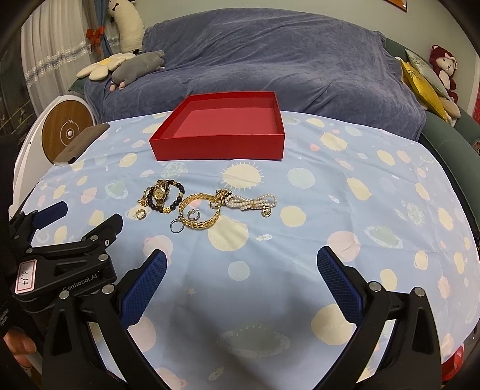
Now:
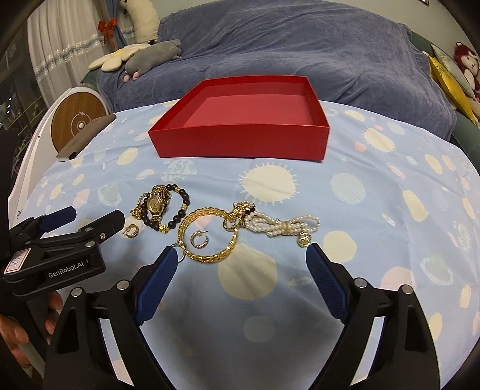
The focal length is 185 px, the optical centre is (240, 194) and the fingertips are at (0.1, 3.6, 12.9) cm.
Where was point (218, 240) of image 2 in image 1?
[207, 215]
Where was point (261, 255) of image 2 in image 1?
[237, 222]
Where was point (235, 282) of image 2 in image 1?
[220, 239]
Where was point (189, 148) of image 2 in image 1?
[181, 153]
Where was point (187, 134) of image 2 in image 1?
[179, 143]
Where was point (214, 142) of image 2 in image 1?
[201, 148]
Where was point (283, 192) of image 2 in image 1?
[251, 182]
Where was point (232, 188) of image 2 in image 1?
[215, 180]
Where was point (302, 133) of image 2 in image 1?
[265, 140]
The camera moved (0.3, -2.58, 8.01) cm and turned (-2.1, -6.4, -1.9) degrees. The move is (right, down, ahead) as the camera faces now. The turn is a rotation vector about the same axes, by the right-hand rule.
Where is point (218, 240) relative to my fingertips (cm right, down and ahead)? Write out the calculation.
In image 1: (207, 215)
Lens distortion: small
Without the rotation = (207, 215) rotated by (2.1, 6.4, 1.9) degrees = (228, 207)
Parallax in y = 207 − 240 = -33 px
Pixels from centre = 207 − 194 = 13 px
Depth = (focal length × move down − pixels from centre × move ahead) ÷ parallax = (185 × (-2.58) − 13 × 8.01) ÷ (-33) = (-477.3 − 104.13) ÷ (-33) = -581.43 ÷ (-33) = 17.6 cm
Right of the camera = (x − centre x) × depth ÷ focal length = (218 − 240) × 17.6 ÷ 185 = -2.1 cm
Down from the camera = (y − centre y) × depth ÷ focal length = (240 − 194) × 17.6 ÷ 185 = 4.4 cm
From the fingertips = (right, down, depth) − fingertips = (-2.1, 4.4, 17.6) − (0.1, 3.6, 12.9) = (-2.2, 0.8, 4.7) cm
Is that point where the fingertips would close? no
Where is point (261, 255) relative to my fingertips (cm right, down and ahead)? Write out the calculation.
In image 1: (237, 222)
Lens distortion: small
Without the rotation = (237, 222) rotated by (2.1, 6.4, 1.9) degrees = (257, 215)
Parallax in y = 215 − 255 = -40 px
Pixels from centre = 215 − 194 = 21 px
Depth = (focal length × move down − pixels from centre × move ahead) ÷ parallax = (185 × (-2.58) − 21 × 8.01) ÷ (-40) = (-477.3 − 168.21) ÷ (-40) = -645.51 ÷ (-40) = 16.1 cm
Right of the camera ≈ 1.9 cm
Down from the camera ≈ 5.5 cm
From the fingertips = (right, down, depth) − fingertips = (1.9, 5.5, 16.1) − (0.1, 3.6, 12.9) = (1.8, 1.9, 3.2) cm
Is that point where the fingertips would close? no
